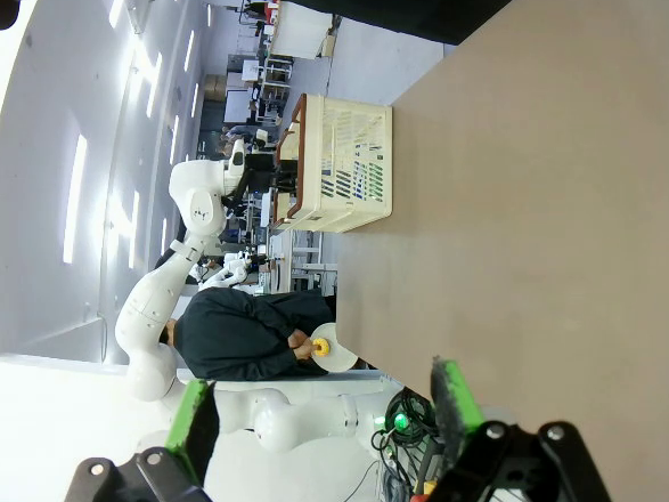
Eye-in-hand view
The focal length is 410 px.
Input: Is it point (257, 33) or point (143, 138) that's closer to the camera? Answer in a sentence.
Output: Point (143, 138) sits closer.
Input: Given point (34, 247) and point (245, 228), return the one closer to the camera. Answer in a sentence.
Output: Point (34, 247) is closer to the camera.
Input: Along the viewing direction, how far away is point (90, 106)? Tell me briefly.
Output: Maybe 286 cm.
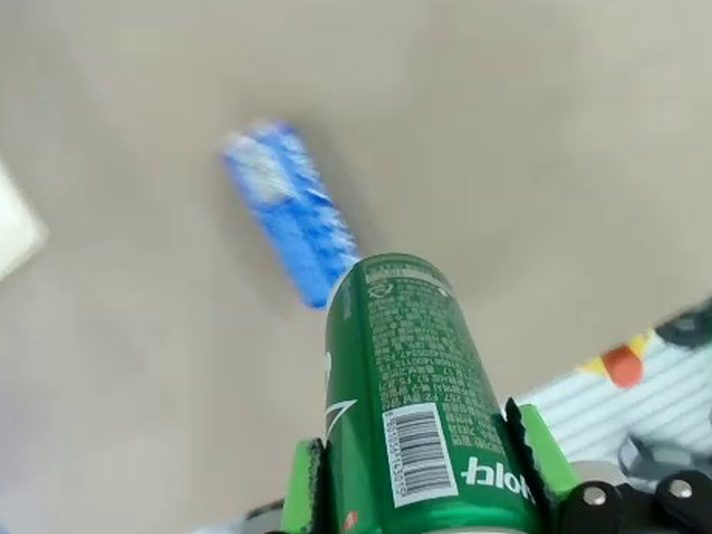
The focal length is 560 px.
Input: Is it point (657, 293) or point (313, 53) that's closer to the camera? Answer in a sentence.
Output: Point (313, 53) sits closer.
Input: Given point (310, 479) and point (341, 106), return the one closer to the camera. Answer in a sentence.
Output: Point (310, 479) is closer to the camera.
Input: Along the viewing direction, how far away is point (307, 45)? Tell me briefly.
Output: Maybe 38 cm.
